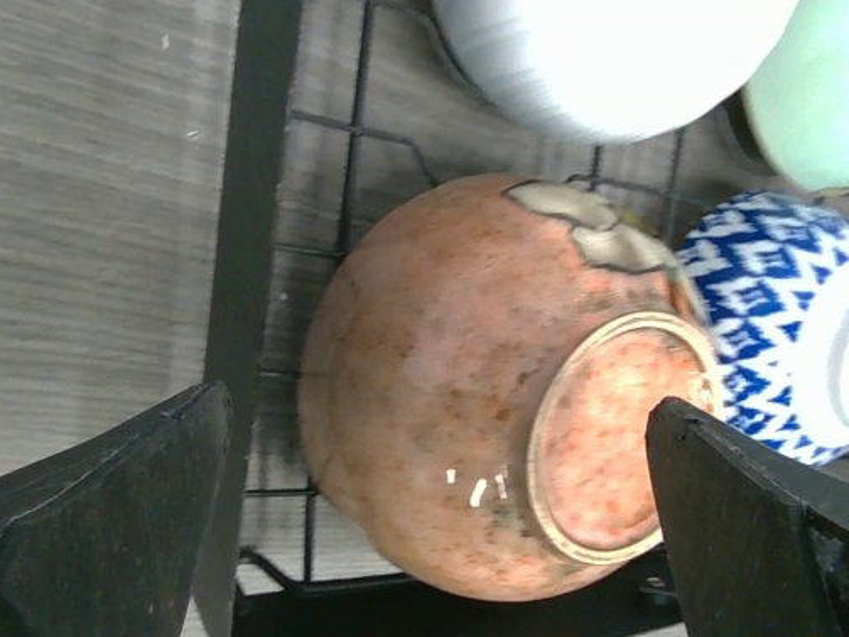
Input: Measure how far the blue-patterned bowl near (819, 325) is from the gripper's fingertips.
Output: 6.3 inches
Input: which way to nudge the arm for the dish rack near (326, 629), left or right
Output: Left
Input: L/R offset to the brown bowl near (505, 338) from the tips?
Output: Right 0.6 inches
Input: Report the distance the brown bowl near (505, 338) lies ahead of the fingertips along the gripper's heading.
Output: 1.0 inches
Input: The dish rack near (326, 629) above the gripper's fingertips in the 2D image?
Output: No
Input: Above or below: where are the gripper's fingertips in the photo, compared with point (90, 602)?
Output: Above
